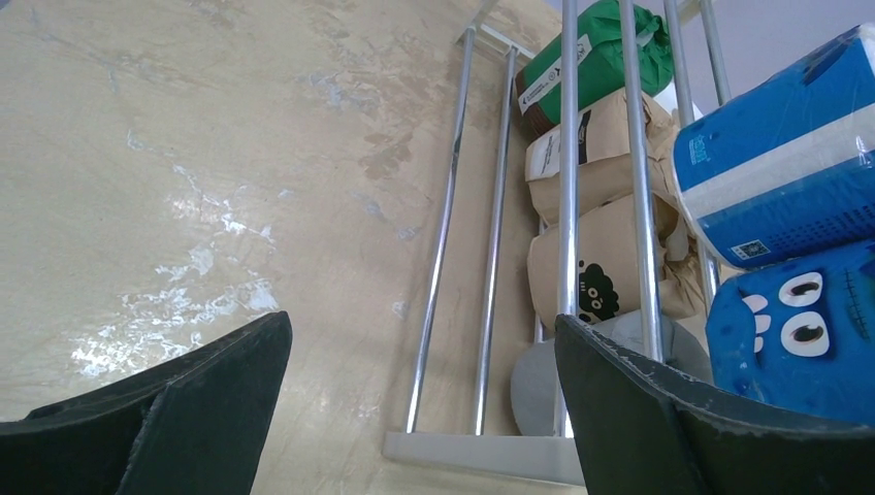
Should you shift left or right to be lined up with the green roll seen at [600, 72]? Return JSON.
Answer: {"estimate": "right"}
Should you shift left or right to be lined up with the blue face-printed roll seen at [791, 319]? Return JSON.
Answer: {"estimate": "right"}
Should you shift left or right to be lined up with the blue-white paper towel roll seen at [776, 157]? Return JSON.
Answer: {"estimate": "right"}
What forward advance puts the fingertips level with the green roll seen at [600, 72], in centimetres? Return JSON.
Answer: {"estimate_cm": 31}
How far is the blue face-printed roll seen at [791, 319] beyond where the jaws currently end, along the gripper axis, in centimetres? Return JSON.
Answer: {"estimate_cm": 3}
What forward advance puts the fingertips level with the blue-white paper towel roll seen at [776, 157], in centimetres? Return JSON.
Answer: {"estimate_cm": 11}
